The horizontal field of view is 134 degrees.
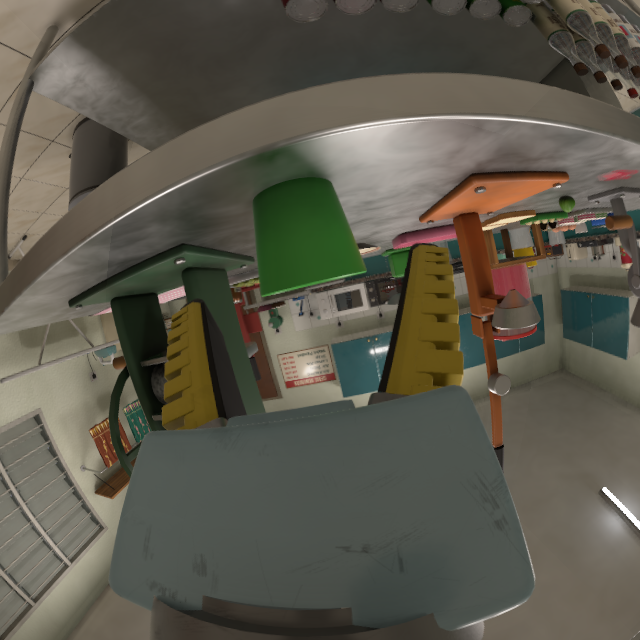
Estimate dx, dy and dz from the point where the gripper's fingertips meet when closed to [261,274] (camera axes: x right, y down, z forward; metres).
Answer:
(-0.033, -0.017, 0.041)

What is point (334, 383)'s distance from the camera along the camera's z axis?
124.81 inches

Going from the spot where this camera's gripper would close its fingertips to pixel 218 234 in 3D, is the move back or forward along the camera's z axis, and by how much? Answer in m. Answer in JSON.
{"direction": "forward", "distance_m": 0.104}

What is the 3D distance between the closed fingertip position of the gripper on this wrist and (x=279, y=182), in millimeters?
81

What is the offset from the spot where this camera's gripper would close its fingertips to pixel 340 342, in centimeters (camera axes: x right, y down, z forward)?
(21.6, 24.4, 264.6)

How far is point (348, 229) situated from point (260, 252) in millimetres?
62

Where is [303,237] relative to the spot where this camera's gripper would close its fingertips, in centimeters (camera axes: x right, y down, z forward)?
(-0.3, -3.6, 2.1)

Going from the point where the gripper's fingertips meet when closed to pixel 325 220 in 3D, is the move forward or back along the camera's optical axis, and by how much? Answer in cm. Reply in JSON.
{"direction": "forward", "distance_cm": 2.5}

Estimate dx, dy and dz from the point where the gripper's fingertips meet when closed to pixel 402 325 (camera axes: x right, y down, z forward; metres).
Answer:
(0.033, 0.016, -0.056)

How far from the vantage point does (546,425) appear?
199.5cm

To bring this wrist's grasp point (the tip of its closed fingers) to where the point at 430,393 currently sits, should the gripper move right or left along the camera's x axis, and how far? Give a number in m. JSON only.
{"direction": "right", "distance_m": 0.028}

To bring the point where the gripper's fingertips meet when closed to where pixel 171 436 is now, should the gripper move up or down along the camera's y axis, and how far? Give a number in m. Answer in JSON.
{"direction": "down", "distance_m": 0.042}

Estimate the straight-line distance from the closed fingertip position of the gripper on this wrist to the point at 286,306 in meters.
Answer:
2.97

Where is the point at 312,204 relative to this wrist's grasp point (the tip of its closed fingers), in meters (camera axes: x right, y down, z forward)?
(0.002, -0.059, 0.023)

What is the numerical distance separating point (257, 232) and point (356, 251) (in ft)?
0.23

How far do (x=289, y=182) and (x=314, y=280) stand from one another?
6.8 cm

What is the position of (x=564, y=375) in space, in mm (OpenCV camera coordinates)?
(3371, 765, 2644)

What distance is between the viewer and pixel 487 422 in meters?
2.50

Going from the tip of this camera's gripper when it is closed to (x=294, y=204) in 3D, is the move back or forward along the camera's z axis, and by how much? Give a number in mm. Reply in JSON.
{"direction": "forward", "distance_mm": 21}

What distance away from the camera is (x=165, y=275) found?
30.0cm
